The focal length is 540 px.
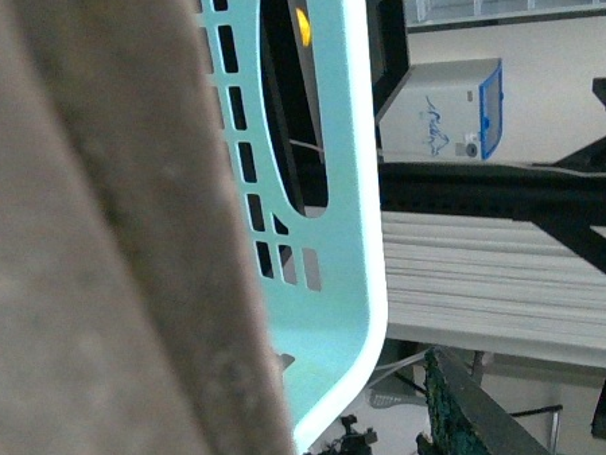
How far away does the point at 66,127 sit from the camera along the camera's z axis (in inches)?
3.56

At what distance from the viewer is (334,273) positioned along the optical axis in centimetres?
26.7

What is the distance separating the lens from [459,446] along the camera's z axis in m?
0.080

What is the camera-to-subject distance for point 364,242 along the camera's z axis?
0.250 meters

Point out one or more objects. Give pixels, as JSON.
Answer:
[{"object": "basket wall", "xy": [311, 179]}]

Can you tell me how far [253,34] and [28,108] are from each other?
178 millimetres

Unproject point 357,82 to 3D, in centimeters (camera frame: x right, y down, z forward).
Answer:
(2.3, -6.0, 22.2)

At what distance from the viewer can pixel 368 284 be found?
0.845ft

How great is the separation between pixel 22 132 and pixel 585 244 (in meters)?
0.784

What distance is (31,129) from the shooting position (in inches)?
3.37

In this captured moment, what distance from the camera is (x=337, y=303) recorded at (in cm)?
27.2

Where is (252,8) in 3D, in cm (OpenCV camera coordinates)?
(-2.2, -9.8, 24.4)

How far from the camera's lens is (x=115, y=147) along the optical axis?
95 mm
